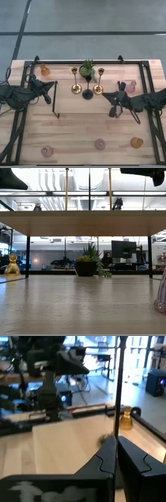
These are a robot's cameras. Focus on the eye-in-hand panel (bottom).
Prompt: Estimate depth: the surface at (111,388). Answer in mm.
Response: 3837 millimetres

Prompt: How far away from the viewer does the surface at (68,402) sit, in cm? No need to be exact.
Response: 236 centimetres

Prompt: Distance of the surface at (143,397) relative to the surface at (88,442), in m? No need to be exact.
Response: 3.34 metres

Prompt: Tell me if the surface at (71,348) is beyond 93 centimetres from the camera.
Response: no

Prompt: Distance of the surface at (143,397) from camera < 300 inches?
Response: yes

